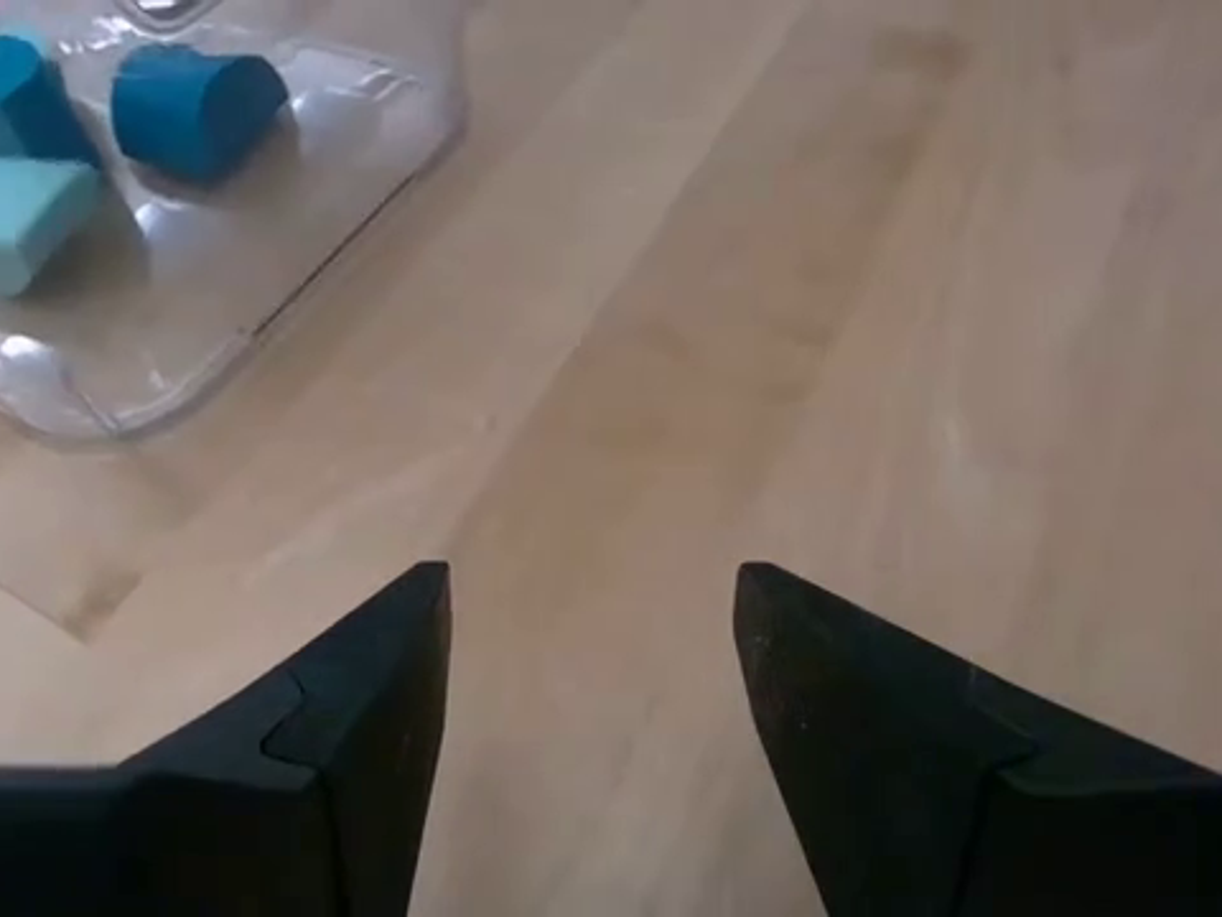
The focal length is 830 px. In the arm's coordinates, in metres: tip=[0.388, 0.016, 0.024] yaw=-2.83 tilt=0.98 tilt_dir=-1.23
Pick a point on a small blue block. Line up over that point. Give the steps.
Small blue block: at (8, 207)
Where the gripper would land: (580, 695)
Error right in the picture ≈ -0.127 m
Error up in the picture ≈ 0.111 m
Picture right, in the arm's axes = (cos(yaw), sin(yaw)) = (cos(-2.83), sin(-2.83)) = (-0.952, -0.307)
Picture up, in the arm's axes = (-sin(yaw), cos(yaw)) = (0.307, -0.952)
Move = error right × picture right + error up × picture up = -0.127 × (-0.952, -0.307) + 0.111 × (0.307, -0.952) = (0.155, -0.067) m
New position = tip + move = (0.388, 0.016) + (0.155, -0.067) = (0.543, -0.051) m
Distance to move = √(0.155² + (-0.067)²) = 0.169 m
Lined up before the move (within 0.02 m)? 0.169 ≥ 0.02, so no
